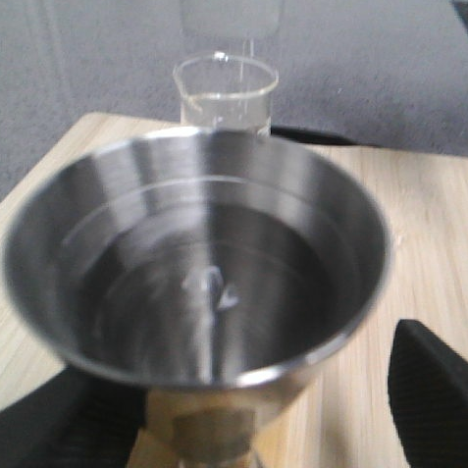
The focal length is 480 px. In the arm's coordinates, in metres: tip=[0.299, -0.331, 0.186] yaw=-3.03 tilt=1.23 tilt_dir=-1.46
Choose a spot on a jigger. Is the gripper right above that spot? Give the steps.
Jigger: at (193, 266)
Where the gripper would land: (272, 350)
Error right in the image ≈ -0.018 m
Error up in the image ≈ 0.008 m
Image right, in the arm's axes = (cos(yaw), sin(yaw)) = (cos(-3.03), sin(-3.03)) = (-0.994, -0.111)
Image up, in the arm's axes = (-sin(yaw), cos(yaw)) = (0.111, -0.994)
Move = error right · image right + error up · image up = -0.018 · (-0.994, -0.111) + 0.008 · (0.111, -0.994) = (0.019, -0.006) m
Target = tip + move = (0.299, -0.331) + (0.019, -0.006) = (0.318, -0.337) m
Distance to move = √(0.019² + (-0.006)²) = 0.01992 m
Lined up (within 0.02 m)? 0.01992 < 0.02, so yes
